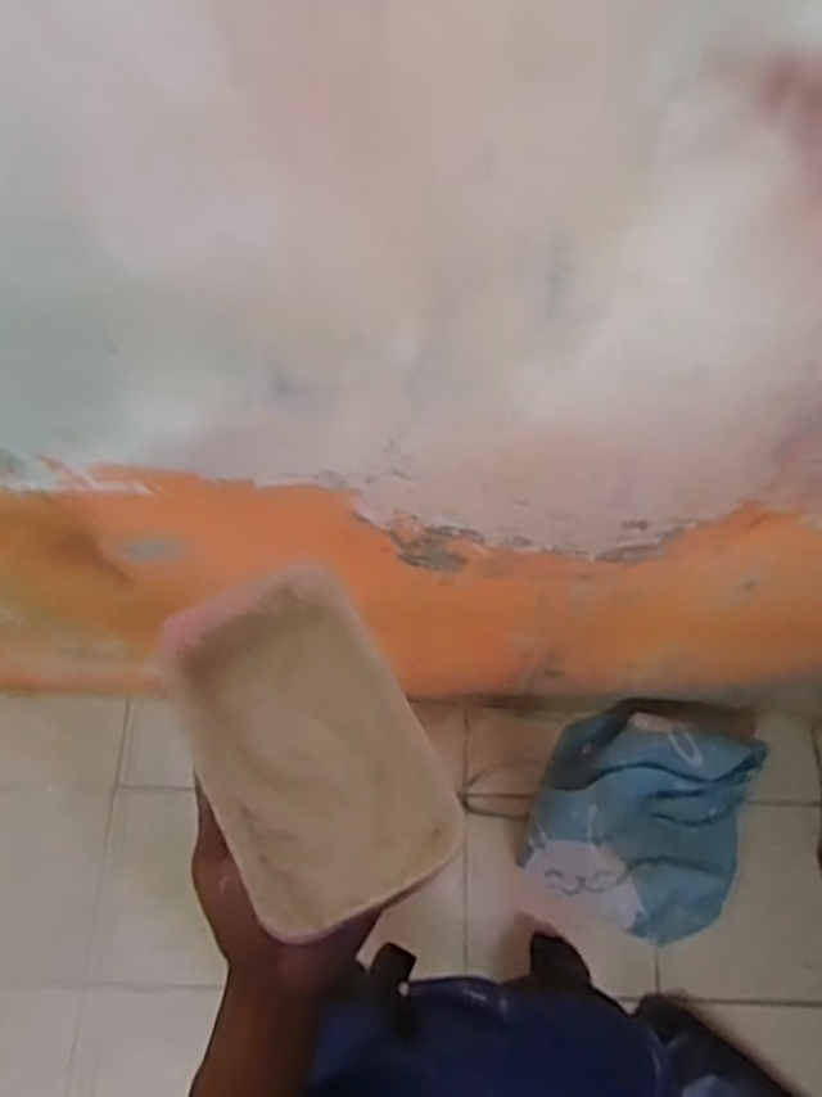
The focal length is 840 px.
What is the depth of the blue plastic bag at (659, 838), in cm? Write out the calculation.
Endpoints: (702, 704), (625, 933)
Real size ≈ 40.7 cm
Size in pixels = √((702 - 625)² + (933 - 704)²) = 242 px
Distance from the camera = focal length × real size / size in pixels = 840 × 40.7 / 242 = 141.3 cm
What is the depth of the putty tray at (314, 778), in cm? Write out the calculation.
Endpoints: (240, 591), (382, 909)
Real size ≈ 19.9 cm
Size in pixels = √((382 - 240)² + (909 - 591)²) = 348 px
Distance from the camera = focal length × real size / size in pixels = 840 × 19.9 / 348 = 48.0 cm
